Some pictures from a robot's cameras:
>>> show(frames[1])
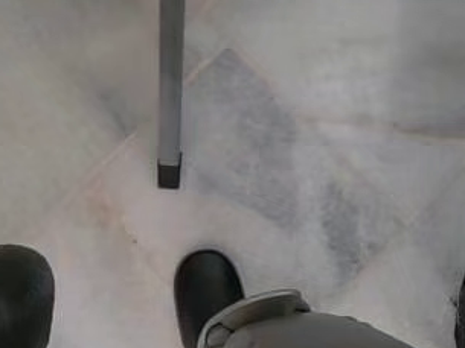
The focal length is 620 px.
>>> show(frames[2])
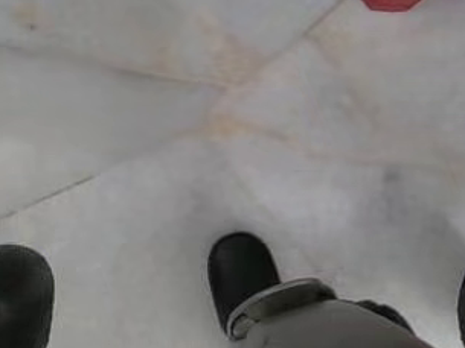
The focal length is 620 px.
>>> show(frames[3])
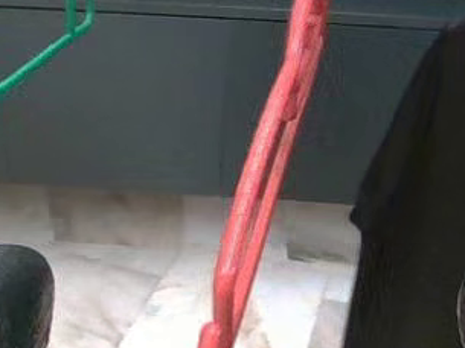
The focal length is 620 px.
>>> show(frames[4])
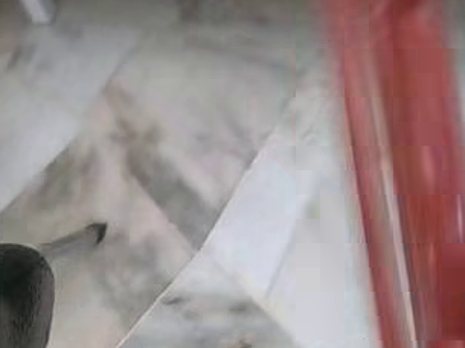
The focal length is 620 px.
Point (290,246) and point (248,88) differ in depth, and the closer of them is point (290,246).
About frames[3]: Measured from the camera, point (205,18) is 89.5 cm away.
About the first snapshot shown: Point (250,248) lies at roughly 62.1 cm from the camera.
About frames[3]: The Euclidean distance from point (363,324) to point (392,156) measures 16.6 cm.
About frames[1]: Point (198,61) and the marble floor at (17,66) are 18.0 cm apart.
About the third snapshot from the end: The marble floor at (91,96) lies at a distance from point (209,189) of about 15.0 cm.
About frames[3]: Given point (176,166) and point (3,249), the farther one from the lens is point (176,166).
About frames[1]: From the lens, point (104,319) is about 60.4 cm away.
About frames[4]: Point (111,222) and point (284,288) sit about 28.2 cm from each other.
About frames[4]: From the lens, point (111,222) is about 94.3 cm away.
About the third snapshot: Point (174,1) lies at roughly 89.7 cm from the camera.
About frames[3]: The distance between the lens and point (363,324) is 56.2 cm.
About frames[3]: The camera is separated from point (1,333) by 7.4 cm.
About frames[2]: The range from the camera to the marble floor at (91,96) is 62.5 cm.
